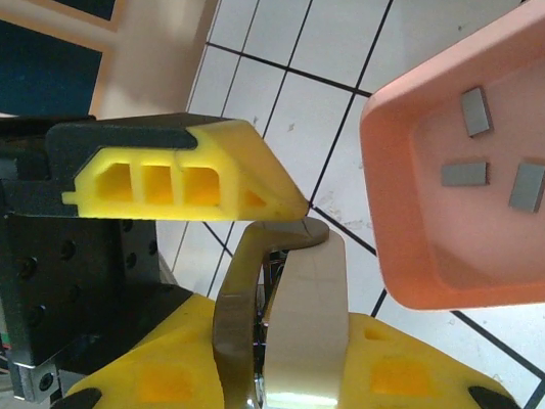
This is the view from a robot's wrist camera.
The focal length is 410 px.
Depth of the surface at column 380, row 394 from the viewer?
(a) 6.2 cm (b) 11.8 cm
Answer: (a)
The surface at column 504, row 55 and the surface at column 453, row 369: which of them is farther from the lens?
(a) the surface at column 504, row 55 (b) the surface at column 453, row 369
Answer: (a)
How much farther from the camera is the surface at column 161, row 39 than the surface at column 501, row 26?
(a) 78.5 cm (b) 39.6 cm
Answer: (b)
